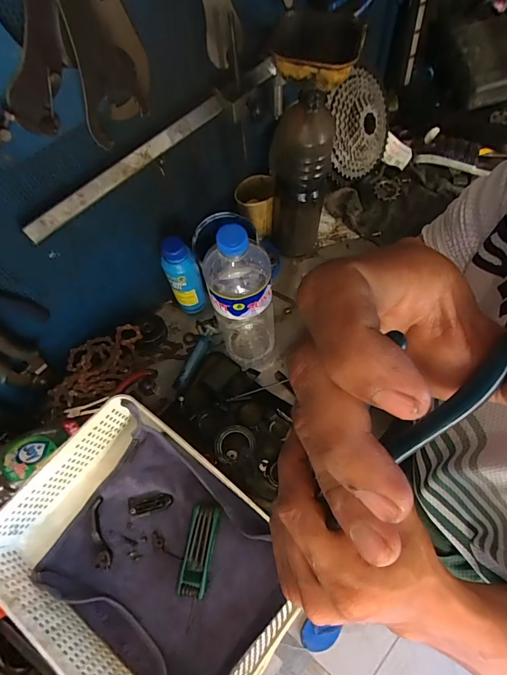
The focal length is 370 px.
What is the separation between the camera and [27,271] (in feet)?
1.467

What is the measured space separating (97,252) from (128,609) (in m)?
0.454

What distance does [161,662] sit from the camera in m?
0.414

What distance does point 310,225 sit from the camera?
62.9cm

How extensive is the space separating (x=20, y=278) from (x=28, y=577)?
13.86 inches

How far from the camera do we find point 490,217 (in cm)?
28.9

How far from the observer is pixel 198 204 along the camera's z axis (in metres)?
0.593

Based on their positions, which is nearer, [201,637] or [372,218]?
[201,637]

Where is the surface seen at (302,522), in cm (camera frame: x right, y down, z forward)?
(2.4, 8.9, 17.0)

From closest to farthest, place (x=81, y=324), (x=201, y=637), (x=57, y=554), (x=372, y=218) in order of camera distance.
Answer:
(x=201, y=637) < (x=57, y=554) < (x=81, y=324) < (x=372, y=218)

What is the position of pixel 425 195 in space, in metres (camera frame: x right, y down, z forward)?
(0.334, -0.269, 0.728)

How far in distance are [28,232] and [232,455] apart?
0.366 metres

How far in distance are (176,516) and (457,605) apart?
1.216ft

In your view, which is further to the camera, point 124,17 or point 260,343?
point 260,343

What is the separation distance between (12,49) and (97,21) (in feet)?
0.264

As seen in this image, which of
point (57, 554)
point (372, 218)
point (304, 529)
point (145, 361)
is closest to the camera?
point (304, 529)

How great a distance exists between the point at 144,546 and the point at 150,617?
82mm

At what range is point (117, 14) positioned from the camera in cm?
37.6

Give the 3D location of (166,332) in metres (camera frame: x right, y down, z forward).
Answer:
(-0.139, -0.003, 0.620)

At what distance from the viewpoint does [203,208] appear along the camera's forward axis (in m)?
0.605

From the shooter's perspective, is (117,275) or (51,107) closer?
(51,107)

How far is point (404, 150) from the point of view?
766 mm

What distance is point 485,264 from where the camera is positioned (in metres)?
0.299
